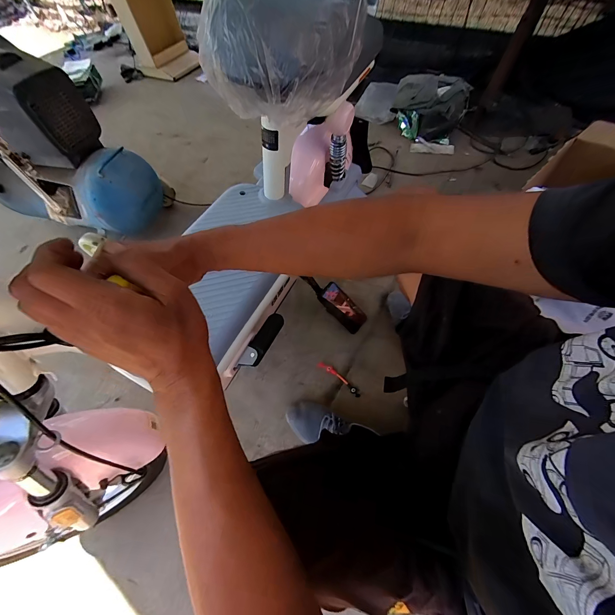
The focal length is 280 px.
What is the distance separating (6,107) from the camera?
2.256ft

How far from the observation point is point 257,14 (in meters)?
0.368

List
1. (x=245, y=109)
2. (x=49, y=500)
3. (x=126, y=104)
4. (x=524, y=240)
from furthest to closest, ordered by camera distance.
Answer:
1. (x=126, y=104)
2. (x=245, y=109)
3. (x=49, y=500)
4. (x=524, y=240)

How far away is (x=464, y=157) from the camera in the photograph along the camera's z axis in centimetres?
116.7

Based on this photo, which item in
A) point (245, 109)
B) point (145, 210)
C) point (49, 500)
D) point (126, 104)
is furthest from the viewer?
point (126, 104)

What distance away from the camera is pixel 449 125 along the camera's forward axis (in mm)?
1222

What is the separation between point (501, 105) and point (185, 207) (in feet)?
4.535

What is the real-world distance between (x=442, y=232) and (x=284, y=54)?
351 mm

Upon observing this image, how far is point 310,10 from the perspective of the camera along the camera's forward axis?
386 millimetres

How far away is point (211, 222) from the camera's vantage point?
679 mm

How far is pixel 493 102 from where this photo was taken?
3.673 feet

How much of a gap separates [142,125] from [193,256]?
1.774m

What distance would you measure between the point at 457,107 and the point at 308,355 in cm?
118.4

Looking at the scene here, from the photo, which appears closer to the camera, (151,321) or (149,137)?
(151,321)

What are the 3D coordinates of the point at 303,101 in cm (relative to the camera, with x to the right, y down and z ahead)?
(-0.7, -36.4, 49.2)

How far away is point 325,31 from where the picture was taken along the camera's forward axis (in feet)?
1.332

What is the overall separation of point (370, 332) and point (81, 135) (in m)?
1.025

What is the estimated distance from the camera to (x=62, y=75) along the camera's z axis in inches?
28.47

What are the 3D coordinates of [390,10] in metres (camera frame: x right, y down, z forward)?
(0.357, -1.273, 1.193)

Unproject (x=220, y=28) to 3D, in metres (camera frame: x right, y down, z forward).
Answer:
(-0.120, -0.387, 0.387)

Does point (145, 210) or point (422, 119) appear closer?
point (145, 210)

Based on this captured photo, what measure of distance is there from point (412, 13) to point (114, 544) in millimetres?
2130
